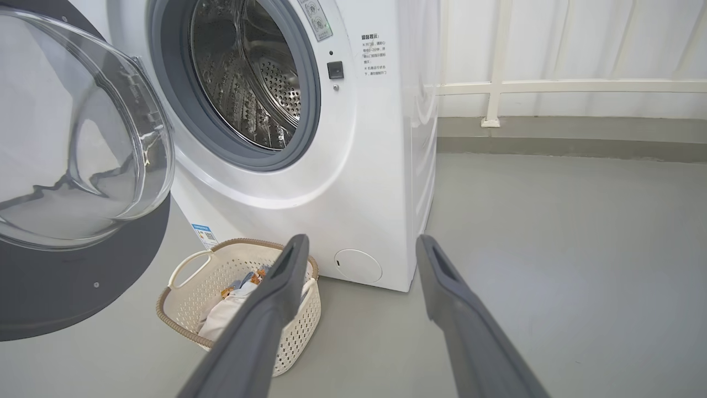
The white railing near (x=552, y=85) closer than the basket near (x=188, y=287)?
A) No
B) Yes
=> A
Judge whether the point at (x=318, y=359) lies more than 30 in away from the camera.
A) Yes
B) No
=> B
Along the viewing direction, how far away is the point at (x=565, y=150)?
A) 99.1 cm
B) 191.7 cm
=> A
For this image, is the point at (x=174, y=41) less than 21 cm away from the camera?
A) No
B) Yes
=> A
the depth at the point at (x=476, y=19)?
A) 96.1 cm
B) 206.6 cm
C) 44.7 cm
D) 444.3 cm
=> A
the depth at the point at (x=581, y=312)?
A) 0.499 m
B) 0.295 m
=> A
